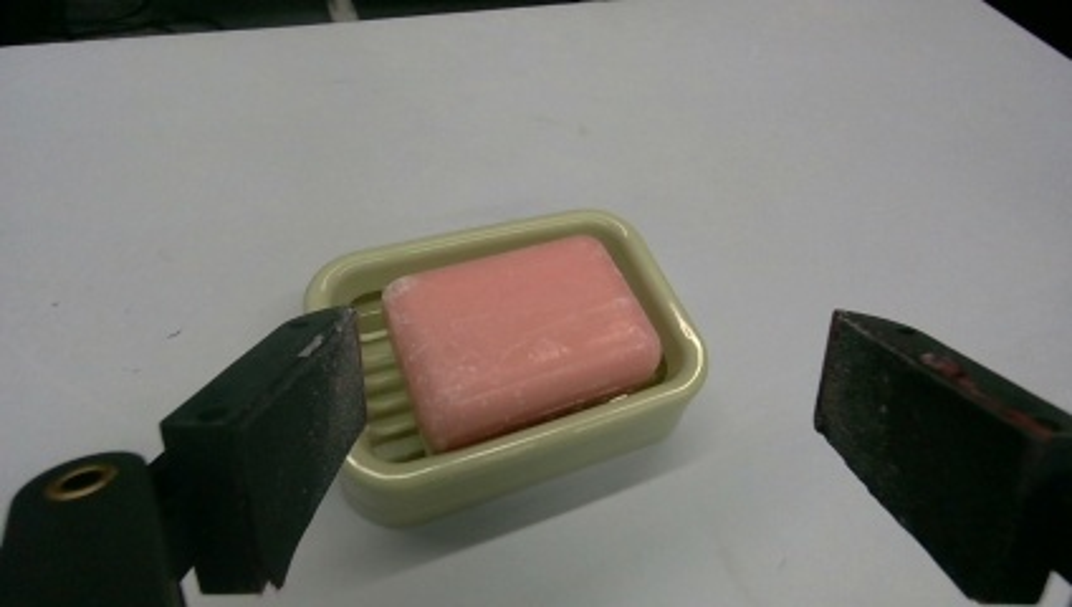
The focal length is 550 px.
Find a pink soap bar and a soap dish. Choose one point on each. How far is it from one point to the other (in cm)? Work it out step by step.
Pink soap bar: at (527, 337), depth: about 16.1 cm
Soap dish: at (408, 486), depth: about 14.8 cm
Difference across the image: about 5.1 cm
Depth difference = 16.1 - 14.8 = 1.3 cm
Straight-line distance = sqrt(difference across the image^2 + depth difference^2) = sqrt(5.1^2 + 1.3^2) = 5.3 cm
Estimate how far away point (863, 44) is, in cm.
39.2
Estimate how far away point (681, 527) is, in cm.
18.1
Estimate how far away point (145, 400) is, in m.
0.181
